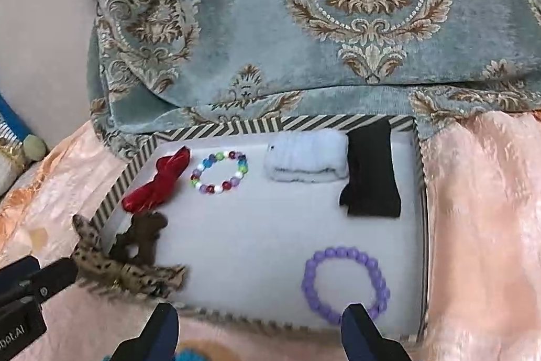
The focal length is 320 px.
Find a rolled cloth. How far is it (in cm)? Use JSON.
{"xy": [307, 159], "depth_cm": 29.6}
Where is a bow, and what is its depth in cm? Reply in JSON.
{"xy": [155, 183], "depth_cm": 35.5}
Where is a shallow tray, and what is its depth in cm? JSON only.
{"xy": [419, 223], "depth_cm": 23.6}
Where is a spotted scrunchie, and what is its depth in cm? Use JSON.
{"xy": [127, 270], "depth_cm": 28.6}
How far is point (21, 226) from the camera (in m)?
0.455
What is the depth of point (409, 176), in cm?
27.9
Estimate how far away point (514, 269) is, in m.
0.192
